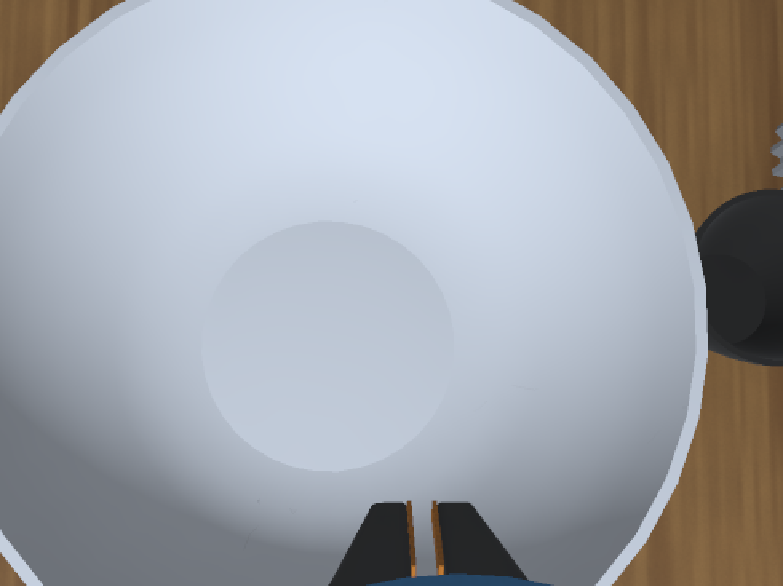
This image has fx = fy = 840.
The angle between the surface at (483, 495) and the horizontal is 42 deg.
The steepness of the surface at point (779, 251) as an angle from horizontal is 74 deg.
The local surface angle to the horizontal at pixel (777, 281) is 73 deg.
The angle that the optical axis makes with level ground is 79 deg.
